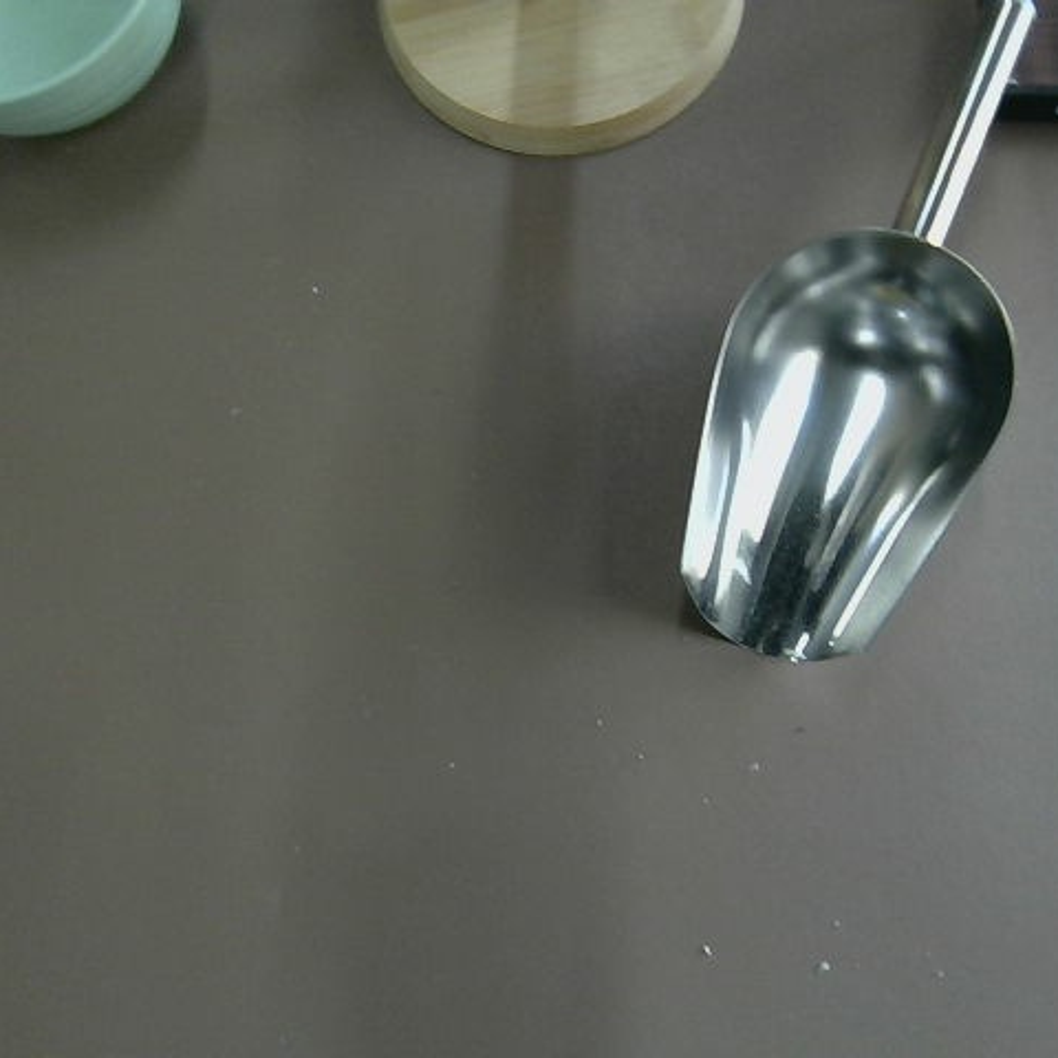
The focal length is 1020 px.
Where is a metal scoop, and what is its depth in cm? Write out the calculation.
Pixel: (862, 384)
Edge pixels: (778, 264), (1010, 391)
Apparent size = sqrt((1010 - 778)^2 + (391 - 264)^2) = 264 px
True size: about 8.8 cm
Distance = focal length * true size / apparent size = 1020 * 8.8 / 264 = 34.0 cm
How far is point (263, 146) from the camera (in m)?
0.416
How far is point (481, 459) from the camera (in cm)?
38.5
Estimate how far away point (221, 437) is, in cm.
39.1
